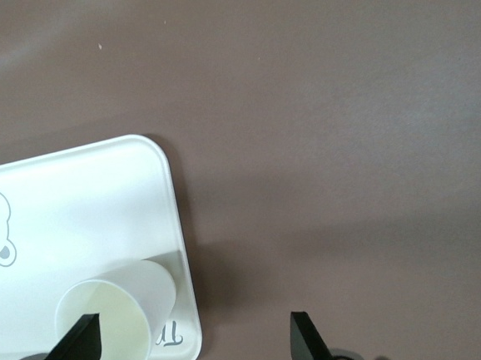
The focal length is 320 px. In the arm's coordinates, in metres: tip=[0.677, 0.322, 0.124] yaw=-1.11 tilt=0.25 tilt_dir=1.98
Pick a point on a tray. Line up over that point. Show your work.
Tray: pixel (43, 224)
Spot straight below the gripper: (237, 254)
Gap right in the image ≈ -0.196 m
Gap up in the image ≈ 0.021 m
Image right, in the arm's axes = (cos(yaw), sin(yaw)) = (cos(-1.11), sin(-1.11)) = (0.445, -0.896)
Image up, in the arm's axes = (-sin(yaw), cos(yaw)) = (0.896, 0.445)
Move = gap right × image right + gap up × image up = -0.196 × (0.445, -0.896) + 0.021 × (0.896, 0.445) = (-0.068, 0.185) m
Goal = tip + move = (0.677, 0.322) + (-0.068, 0.185) = (0.609, 0.507) m
Distance to move = √((-0.068)² + 0.185²) = 0.197 m
Already lined up (within 0.02 m)? 0.197 ≥ 0.02, so no
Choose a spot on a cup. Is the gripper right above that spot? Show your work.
Cup: pixel (132, 297)
Spot straight below the gripper: (237, 254)
Gap right in the image ≈ -0.058 m
Gap up in the image ≈ -0.011 m
Image right, in the arm's axes = (cos(yaw), sin(yaw)) = (cos(-1.11), sin(-1.11)) = (0.445, -0.896)
Image up, in the arm's axes = (-sin(yaw), cos(yaw)) = (0.896, 0.445)
Move = gap right × image right + gap up × image up = -0.058 × (0.445, -0.896) + (-0.011) × (0.896, 0.445) = (-0.036, 0.047) m
Goal = tip + move = (0.677, 0.322) + (-0.036, 0.047) = (0.641, 0.369) m
Distance to move = √((-0.036)² + 0.047²) = 0.059 m
Lined up (within 0.02 m)? 0.059 ≥ 0.02, so no
